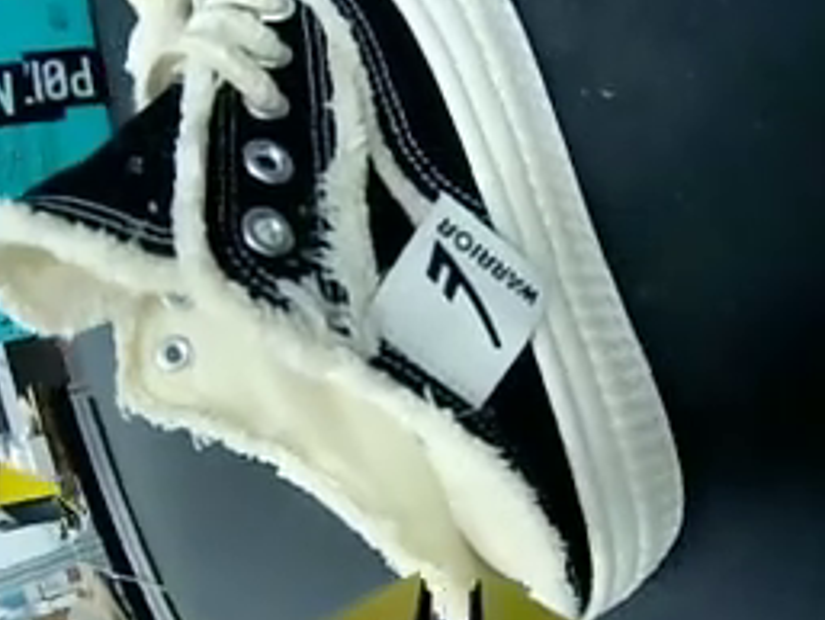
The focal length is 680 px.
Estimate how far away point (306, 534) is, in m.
0.356
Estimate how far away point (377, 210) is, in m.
0.150
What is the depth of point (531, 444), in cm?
15.3
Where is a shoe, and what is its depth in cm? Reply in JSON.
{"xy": [361, 271], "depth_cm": 14.1}
